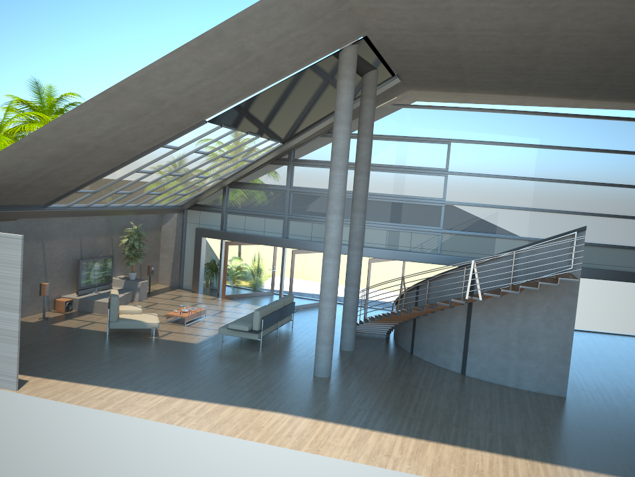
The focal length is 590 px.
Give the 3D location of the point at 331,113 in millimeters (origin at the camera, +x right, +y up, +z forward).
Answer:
(394, 3497, 16584)

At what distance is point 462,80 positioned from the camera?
15.6 m

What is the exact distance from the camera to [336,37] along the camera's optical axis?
11324 millimetres

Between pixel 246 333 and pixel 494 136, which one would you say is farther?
pixel 494 136

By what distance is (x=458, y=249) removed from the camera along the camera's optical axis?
1793 centimetres

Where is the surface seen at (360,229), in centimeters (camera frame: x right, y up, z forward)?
(105, 21, 1452)

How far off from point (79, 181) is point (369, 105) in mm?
7002

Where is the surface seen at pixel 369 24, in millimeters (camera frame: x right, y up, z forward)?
(981, 4036, 11142)

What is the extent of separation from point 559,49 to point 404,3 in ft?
13.0

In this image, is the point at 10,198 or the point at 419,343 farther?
the point at 419,343

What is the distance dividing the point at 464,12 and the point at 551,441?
24.4 feet

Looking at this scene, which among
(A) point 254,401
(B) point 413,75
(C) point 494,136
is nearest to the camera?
(A) point 254,401

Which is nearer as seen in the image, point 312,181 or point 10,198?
point 10,198

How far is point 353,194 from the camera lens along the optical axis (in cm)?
1454

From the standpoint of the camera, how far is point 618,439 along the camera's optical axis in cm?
1036

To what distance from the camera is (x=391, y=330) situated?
53.0ft

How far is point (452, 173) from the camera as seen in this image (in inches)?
699

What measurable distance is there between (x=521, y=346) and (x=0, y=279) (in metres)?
10.3

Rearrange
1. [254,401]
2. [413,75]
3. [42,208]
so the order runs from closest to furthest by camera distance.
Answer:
[254,401] < [42,208] < [413,75]

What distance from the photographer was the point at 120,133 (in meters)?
11.7

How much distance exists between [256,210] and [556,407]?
1136 centimetres

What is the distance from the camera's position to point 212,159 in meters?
16.2

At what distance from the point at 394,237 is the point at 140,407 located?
10233 mm
